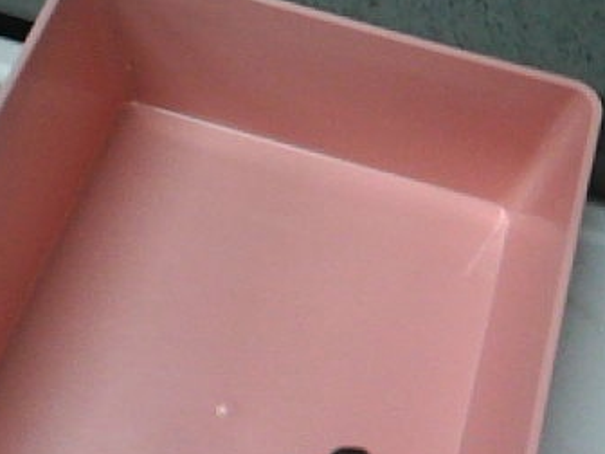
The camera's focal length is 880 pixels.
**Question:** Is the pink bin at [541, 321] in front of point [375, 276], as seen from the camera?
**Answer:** yes

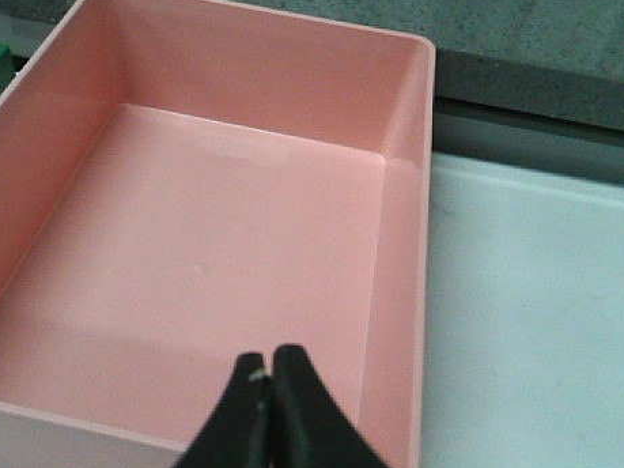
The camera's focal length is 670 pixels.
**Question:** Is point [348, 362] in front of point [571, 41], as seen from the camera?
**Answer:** yes

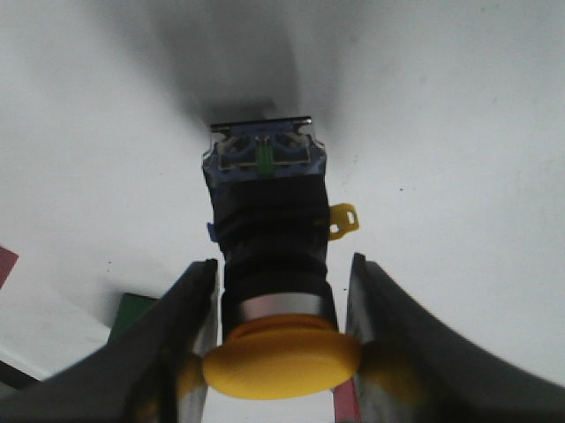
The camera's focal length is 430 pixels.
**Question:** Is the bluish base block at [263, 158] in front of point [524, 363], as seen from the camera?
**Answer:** yes

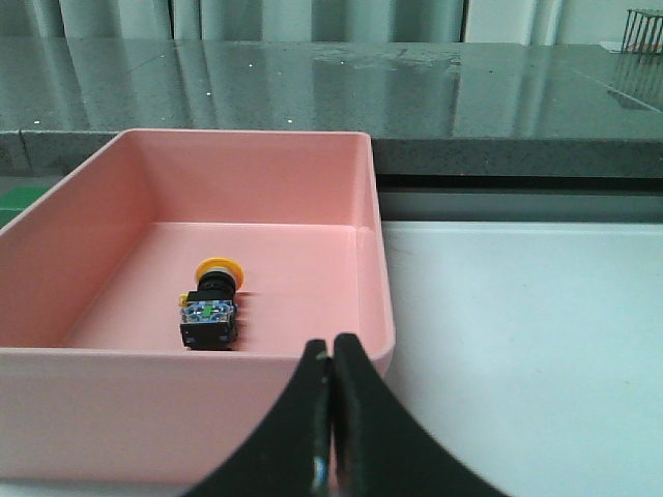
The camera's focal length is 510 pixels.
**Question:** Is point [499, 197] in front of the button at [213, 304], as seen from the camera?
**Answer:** no

